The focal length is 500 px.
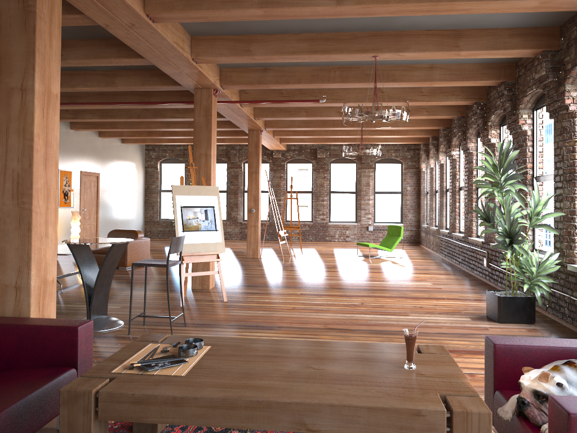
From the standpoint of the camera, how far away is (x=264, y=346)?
8.99 ft

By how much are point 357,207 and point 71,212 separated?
8.75 meters

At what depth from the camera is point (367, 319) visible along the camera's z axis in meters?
5.75

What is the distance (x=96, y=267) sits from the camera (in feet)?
18.0

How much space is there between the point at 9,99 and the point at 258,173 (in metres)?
8.81

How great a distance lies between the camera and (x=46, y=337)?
2970 millimetres

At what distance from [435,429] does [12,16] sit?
135 inches

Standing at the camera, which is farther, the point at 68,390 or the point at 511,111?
the point at 511,111

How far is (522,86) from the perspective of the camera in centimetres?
692

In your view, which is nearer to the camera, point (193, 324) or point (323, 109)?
point (193, 324)

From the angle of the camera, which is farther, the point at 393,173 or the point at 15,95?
the point at 393,173

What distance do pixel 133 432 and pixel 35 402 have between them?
581 mm

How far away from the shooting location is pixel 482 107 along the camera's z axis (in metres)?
8.65

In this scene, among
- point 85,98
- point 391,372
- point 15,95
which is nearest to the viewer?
point 391,372

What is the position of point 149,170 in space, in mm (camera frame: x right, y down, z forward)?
(-4825, -794, 17340)

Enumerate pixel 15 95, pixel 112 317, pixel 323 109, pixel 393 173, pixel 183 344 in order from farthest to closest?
pixel 393 173
pixel 323 109
pixel 112 317
pixel 15 95
pixel 183 344

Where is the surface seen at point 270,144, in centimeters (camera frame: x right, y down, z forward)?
(-55, -147, 1487)

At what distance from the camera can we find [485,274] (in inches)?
346

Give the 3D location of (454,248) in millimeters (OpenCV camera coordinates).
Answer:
(3726, 1245, 11206)

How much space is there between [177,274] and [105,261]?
13.3 feet

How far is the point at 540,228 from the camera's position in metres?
6.76

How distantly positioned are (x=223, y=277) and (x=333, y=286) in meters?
2.05

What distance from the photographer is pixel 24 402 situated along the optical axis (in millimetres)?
2453
